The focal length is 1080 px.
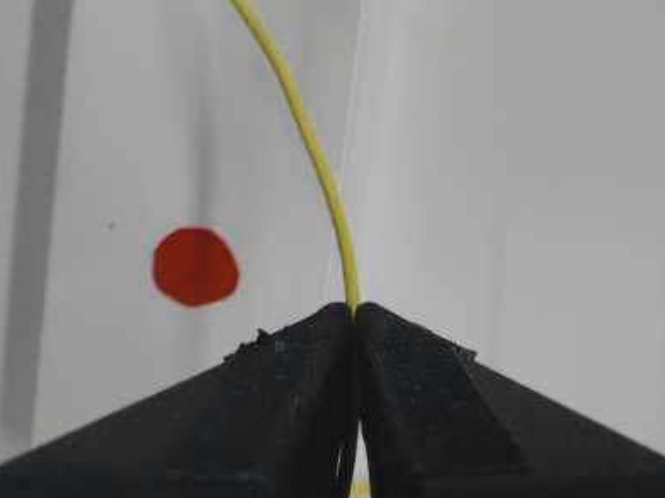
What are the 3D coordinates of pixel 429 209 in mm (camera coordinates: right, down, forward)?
(20, -8, 224)

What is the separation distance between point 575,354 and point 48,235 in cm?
11.2

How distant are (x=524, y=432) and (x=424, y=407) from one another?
0.013 m

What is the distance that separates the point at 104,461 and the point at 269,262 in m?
0.128

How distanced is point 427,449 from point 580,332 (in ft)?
0.486

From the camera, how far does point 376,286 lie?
0.742 feet

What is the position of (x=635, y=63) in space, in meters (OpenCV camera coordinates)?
(0.060, -0.037, 0.217)

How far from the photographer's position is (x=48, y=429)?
209 millimetres

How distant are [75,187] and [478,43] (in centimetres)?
8.4

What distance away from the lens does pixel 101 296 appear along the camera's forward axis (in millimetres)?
207

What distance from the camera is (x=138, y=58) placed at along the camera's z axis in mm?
203

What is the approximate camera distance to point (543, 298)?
0.228 meters

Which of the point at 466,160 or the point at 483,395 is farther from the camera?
the point at 466,160

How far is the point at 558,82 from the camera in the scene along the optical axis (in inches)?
8.57

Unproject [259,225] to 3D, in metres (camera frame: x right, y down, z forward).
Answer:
(-0.014, -0.005, 0.206)

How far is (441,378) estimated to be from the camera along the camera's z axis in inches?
4.43

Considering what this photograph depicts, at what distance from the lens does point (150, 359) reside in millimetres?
208

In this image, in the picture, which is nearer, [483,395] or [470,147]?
[483,395]

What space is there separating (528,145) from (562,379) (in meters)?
0.051

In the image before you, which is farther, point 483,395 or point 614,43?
point 614,43

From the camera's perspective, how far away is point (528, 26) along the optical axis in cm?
21.6
